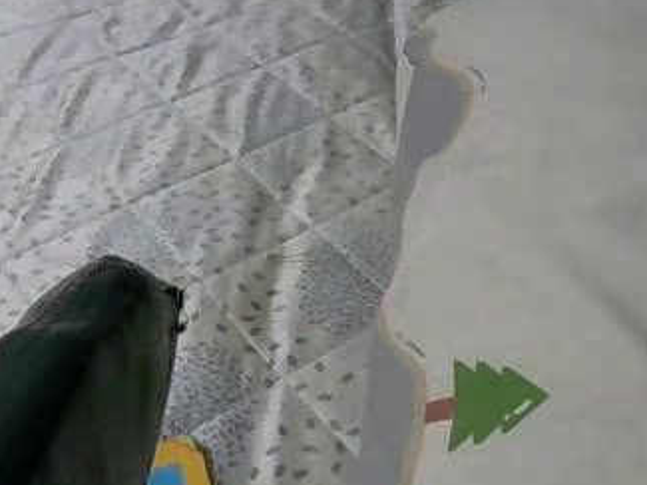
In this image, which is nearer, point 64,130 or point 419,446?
point 419,446

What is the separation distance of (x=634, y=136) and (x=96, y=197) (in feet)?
1.353

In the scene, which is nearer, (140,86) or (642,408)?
(642,408)

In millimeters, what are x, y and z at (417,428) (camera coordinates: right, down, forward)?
(44, 85, 363)

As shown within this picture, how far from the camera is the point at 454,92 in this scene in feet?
1.660

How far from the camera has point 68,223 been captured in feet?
2.047

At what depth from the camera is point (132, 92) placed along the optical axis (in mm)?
740

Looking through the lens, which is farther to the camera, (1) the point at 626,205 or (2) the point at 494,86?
(2) the point at 494,86

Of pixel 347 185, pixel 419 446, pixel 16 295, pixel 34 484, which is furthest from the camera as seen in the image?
pixel 347 185

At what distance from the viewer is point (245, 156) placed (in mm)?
674

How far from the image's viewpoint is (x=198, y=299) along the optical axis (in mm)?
567

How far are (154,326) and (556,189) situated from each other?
1.077 ft

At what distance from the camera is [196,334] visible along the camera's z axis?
1.785ft

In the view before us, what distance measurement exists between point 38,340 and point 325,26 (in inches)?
30.02

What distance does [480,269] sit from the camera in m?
0.386

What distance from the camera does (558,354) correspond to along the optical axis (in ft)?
1.092

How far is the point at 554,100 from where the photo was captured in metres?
0.442

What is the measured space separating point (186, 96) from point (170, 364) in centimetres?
65.4

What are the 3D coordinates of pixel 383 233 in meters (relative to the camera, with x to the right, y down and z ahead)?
(0.047, -0.006, 0.609)

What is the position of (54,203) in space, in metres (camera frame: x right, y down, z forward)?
(-0.205, -0.029, 0.641)

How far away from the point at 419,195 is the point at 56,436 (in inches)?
15.89

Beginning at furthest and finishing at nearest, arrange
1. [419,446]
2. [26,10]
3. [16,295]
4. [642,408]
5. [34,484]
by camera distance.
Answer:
[26,10]
[16,295]
[419,446]
[642,408]
[34,484]
